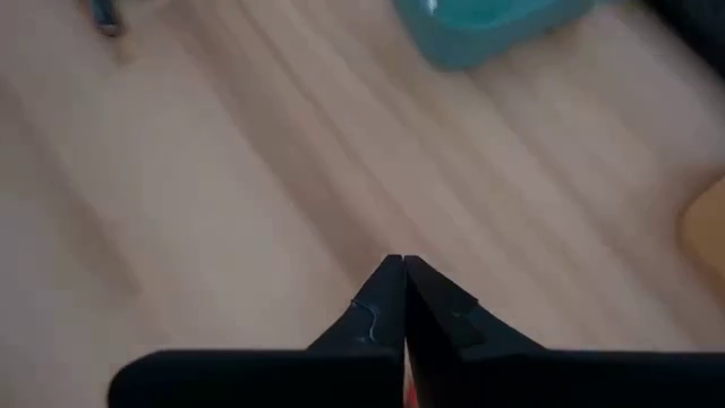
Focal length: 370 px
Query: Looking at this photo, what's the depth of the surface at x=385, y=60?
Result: 251mm
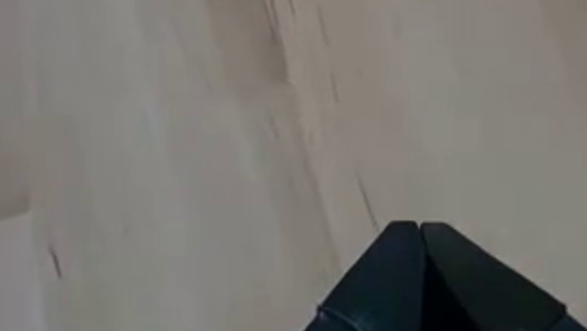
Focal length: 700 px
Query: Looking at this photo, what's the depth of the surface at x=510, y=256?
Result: 215mm
